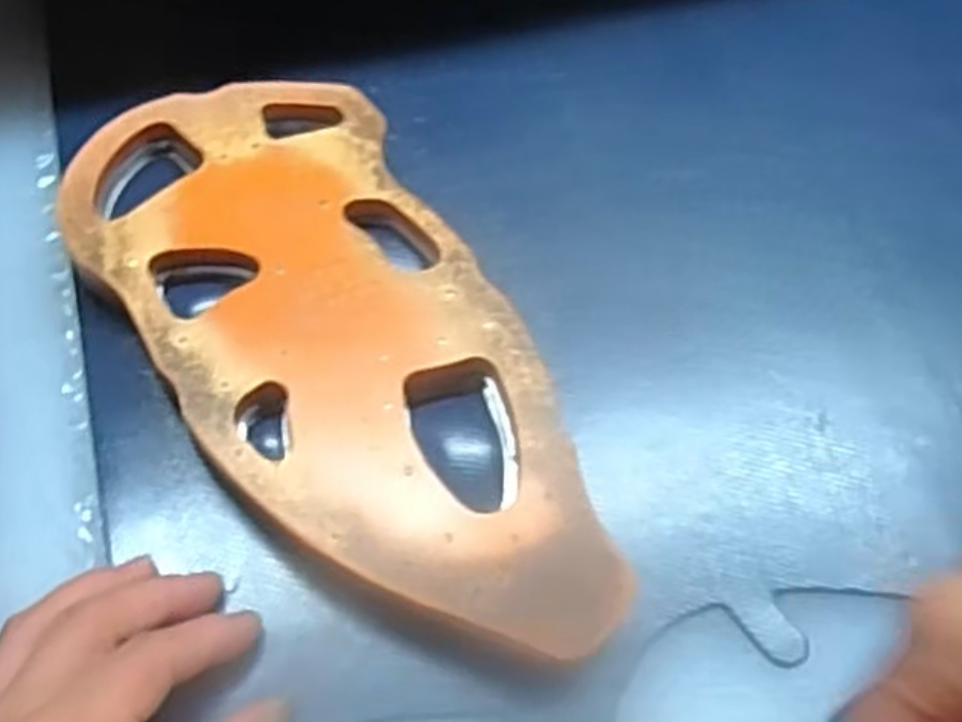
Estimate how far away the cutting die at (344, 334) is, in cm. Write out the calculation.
Edge pixels: (172, 95), (557, 661)
Real span ≈ 22.5 cm
Span in the image = √((557 − 172)² + (661 − 95)²) = 685 px
Focal length ≈ 1070 px
Distance from the camera = focal length × real span / span in the image = 1070 × 22.5 / 685 = 35.1 cm
